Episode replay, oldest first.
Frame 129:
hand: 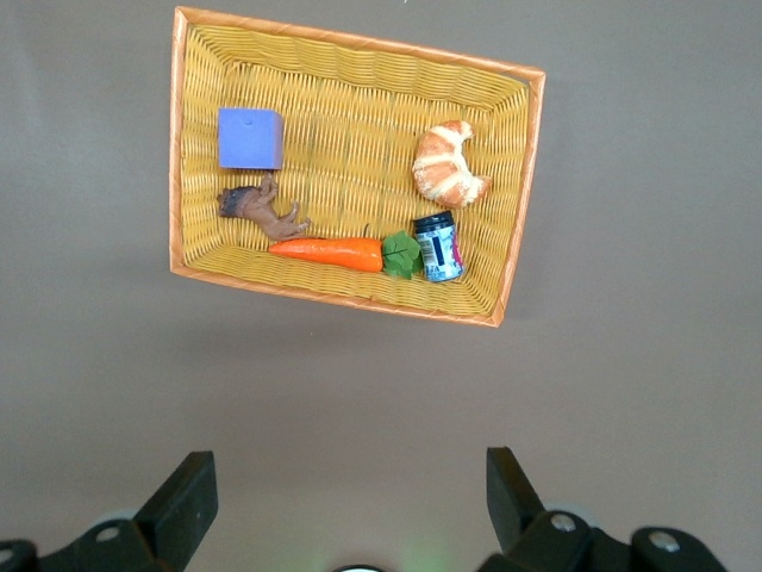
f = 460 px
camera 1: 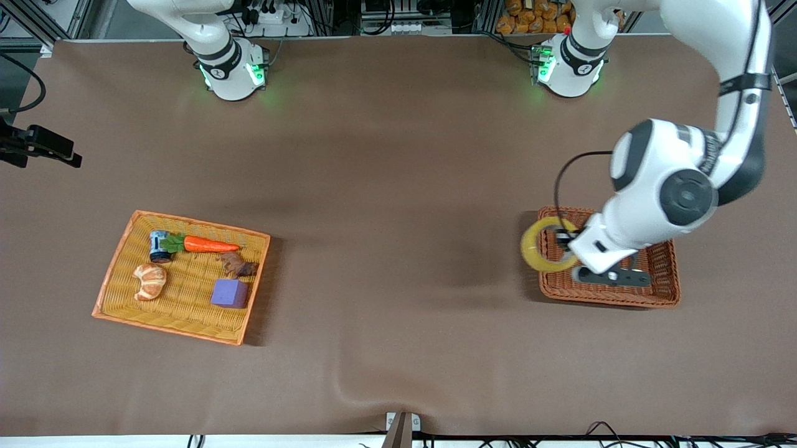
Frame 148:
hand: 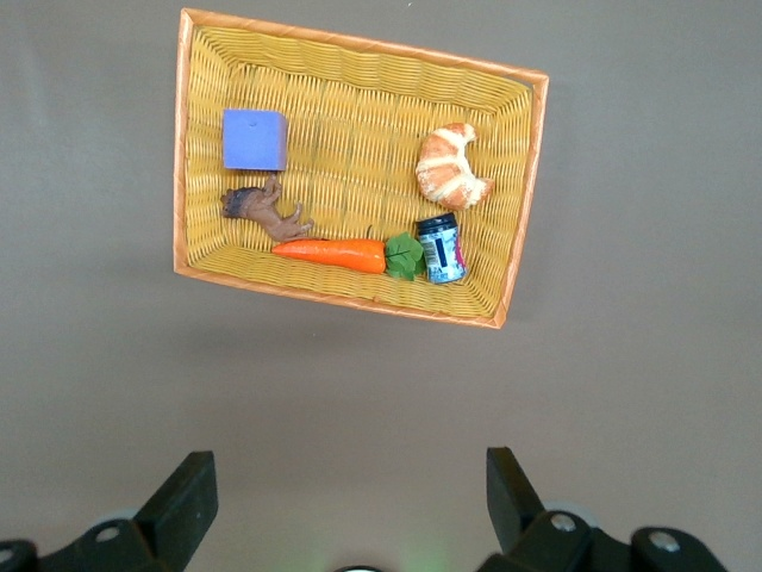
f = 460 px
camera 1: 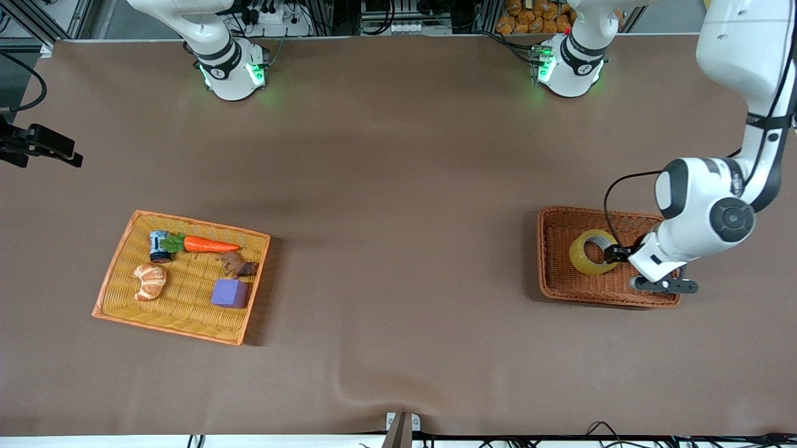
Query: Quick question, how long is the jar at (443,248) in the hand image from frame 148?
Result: 0.077 m
